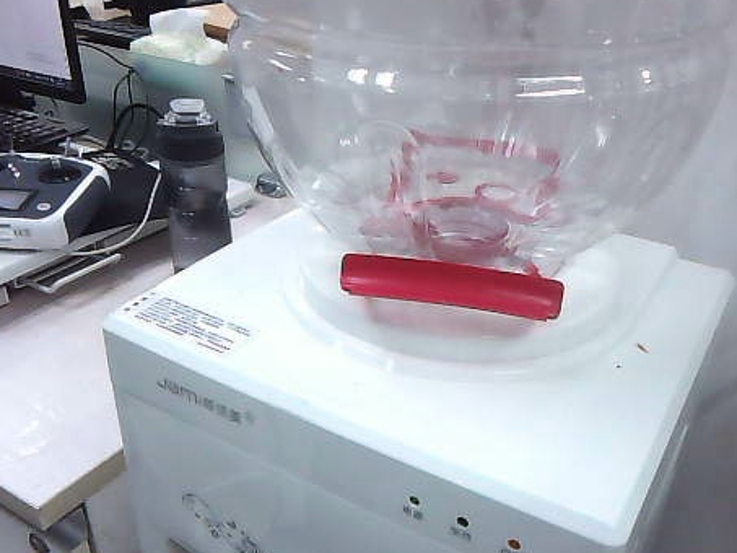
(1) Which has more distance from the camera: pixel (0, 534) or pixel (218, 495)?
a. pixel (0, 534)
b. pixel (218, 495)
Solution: a.
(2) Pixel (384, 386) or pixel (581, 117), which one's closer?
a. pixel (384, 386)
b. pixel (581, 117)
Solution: b.
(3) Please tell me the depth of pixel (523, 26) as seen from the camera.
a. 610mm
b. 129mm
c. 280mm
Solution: c.
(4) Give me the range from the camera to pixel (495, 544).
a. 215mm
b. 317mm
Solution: b.
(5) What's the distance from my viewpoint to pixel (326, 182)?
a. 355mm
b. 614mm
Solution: a.
